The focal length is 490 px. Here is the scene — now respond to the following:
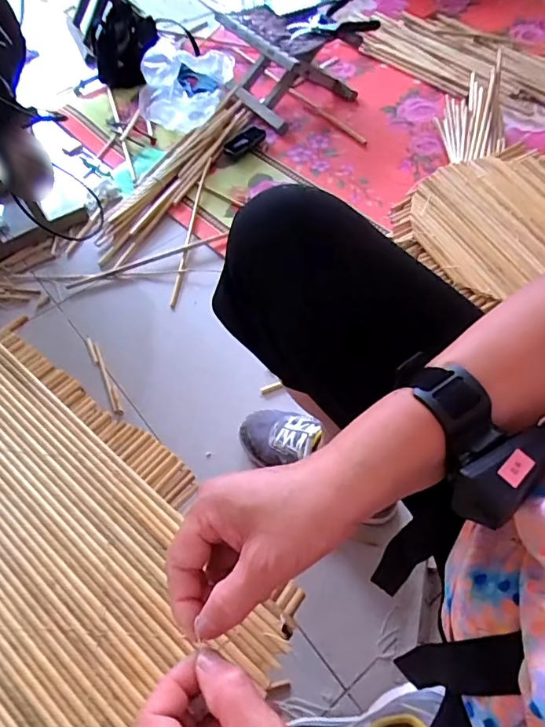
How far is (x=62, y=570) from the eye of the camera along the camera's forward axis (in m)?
0.454

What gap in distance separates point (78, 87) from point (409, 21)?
88.9cm

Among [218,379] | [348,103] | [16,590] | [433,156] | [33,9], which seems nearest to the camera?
[16,590]

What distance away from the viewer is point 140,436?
1.741 feet

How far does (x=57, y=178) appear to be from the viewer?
3.203 feet

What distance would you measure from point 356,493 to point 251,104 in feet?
3.752

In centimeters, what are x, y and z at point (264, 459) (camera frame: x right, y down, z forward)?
(-1.2, 14.6, 74.4)

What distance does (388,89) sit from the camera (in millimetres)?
1220

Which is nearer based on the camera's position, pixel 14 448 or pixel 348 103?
pixel 14 448

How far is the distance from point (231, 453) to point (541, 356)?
1.821ft

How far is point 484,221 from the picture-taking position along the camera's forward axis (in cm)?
84.8

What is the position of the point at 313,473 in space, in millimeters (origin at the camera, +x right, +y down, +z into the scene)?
(23, 61, 273)

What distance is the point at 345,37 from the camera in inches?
41.94

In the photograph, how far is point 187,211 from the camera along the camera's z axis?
3.408ft

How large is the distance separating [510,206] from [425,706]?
0.773 m

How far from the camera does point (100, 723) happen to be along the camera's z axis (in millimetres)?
392

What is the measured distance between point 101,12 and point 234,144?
1.922 ft

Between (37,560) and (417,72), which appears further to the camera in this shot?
(417,72)

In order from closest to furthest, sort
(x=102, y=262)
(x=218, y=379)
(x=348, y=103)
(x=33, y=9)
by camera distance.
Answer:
(x=218, y=379), (x=102, y=262), (x=348, y=103), (x=33, y=9)

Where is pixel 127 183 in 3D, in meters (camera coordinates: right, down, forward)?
(-0.318, -0.396, 1.078)

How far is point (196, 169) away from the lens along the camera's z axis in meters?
1.080

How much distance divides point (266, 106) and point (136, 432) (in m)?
0.930
